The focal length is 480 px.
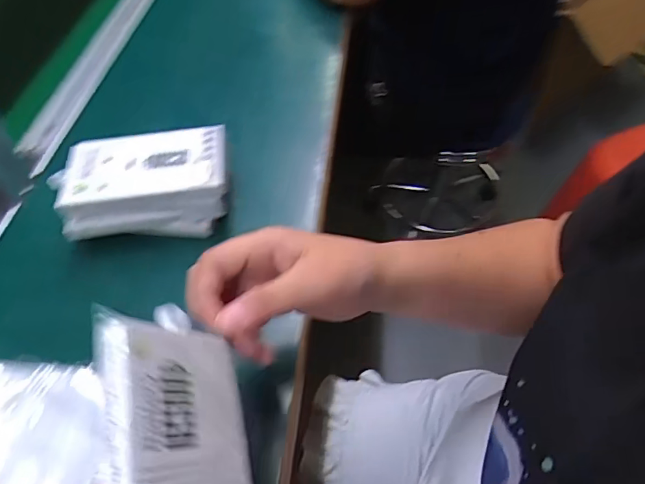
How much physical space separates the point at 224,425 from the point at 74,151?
0.315 metres

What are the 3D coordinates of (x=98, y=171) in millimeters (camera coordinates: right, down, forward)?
(-192, -61, 414)

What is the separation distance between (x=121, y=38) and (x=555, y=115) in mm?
1584

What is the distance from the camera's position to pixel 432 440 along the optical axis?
42.2 cm

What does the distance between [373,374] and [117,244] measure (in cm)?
32.5

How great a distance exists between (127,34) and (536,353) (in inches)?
26.33

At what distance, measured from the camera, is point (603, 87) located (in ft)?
5.789

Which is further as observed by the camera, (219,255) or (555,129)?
(555,129)

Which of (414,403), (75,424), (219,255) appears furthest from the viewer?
(414,403)

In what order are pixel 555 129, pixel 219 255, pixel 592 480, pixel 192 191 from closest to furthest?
pixel 592 480 < pixel 219 255 < pixel 192 191 < pixel 555 129

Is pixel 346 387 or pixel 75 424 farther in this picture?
pixel 346 387

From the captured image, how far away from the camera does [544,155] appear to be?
5.662 ft

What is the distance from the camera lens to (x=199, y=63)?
572 millimetres

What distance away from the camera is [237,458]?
0.784 ft

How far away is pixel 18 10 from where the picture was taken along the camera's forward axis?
0.995 m

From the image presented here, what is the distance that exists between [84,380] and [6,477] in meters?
0.071

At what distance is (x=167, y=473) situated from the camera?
0.196 m

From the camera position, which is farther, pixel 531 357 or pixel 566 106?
pixel 566 106

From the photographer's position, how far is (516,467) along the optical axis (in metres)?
0.231

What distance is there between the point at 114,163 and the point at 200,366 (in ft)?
0.837

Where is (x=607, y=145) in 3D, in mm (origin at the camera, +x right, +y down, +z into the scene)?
(515, -176, 871)

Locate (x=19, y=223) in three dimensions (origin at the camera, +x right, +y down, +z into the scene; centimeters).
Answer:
(-29.5, -1.8, 46.9)

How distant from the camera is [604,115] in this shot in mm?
1770
